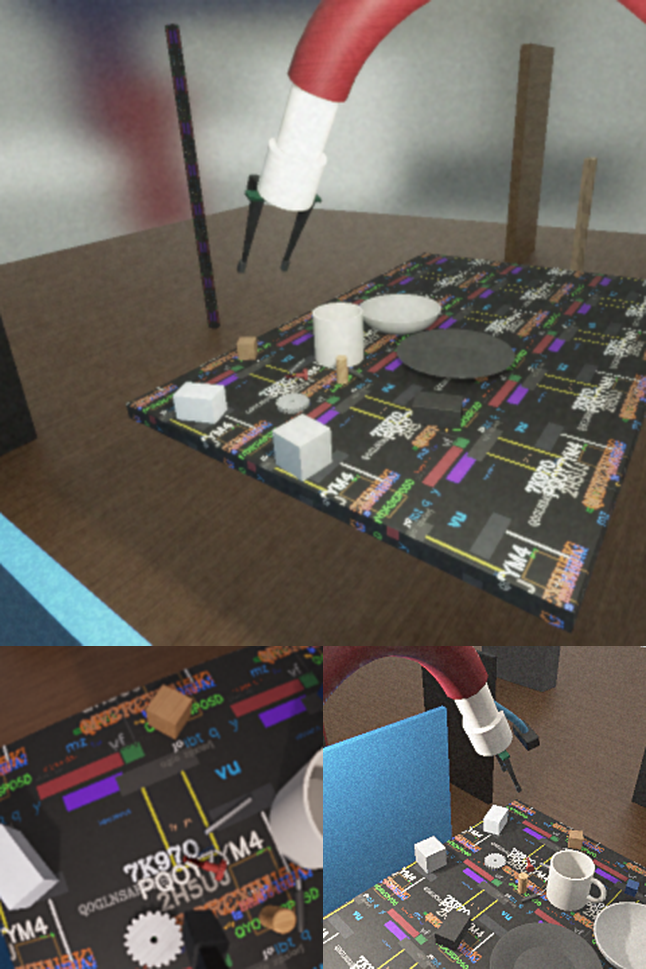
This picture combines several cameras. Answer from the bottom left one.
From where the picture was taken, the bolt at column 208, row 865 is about 30 cm away.
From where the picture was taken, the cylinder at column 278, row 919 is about 25 cm away.
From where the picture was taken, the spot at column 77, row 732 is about 34 cm away.
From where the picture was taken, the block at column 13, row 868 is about 27 cm away.
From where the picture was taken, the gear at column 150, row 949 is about 29 cm away.
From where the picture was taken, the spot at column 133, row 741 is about 34 cm away.
